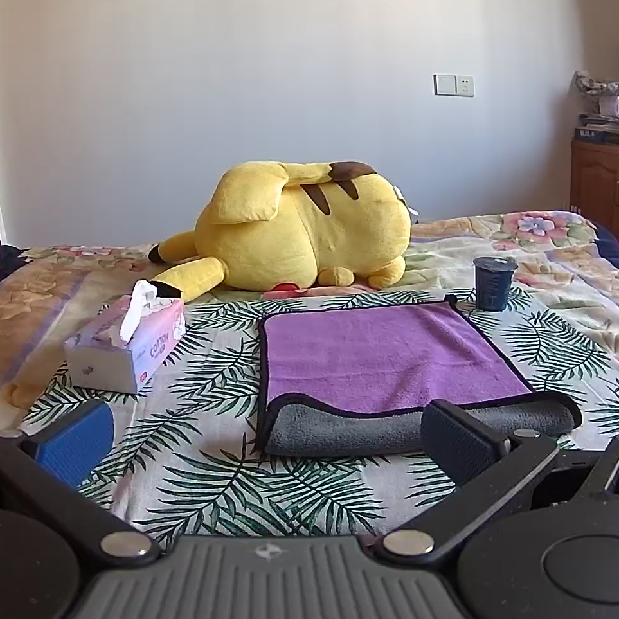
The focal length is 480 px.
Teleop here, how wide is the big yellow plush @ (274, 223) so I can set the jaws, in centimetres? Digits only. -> 21.2
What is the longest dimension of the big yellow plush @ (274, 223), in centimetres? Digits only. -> 45.0
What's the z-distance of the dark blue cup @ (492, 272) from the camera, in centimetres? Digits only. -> 62.4
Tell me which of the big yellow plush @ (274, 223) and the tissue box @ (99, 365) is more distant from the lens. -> big yellow plush
